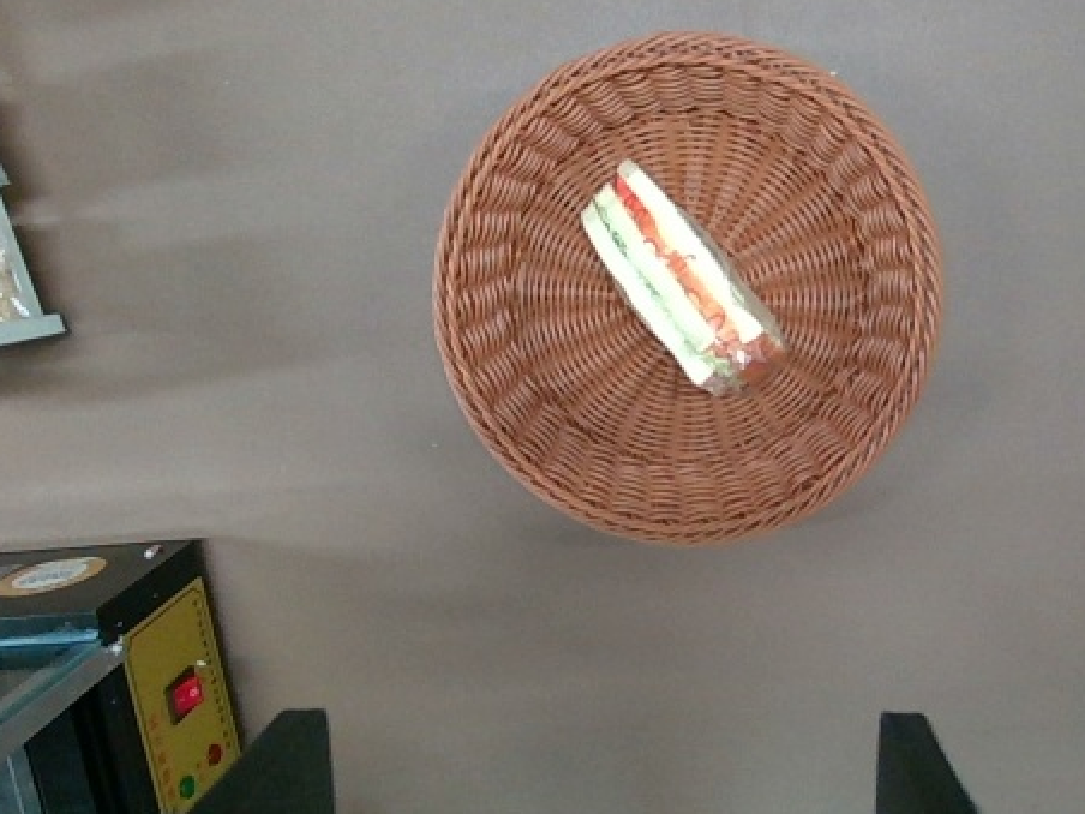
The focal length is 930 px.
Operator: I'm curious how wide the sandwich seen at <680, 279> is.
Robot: 0.055 metres
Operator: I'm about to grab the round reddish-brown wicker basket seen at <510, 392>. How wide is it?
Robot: 0.291 metres
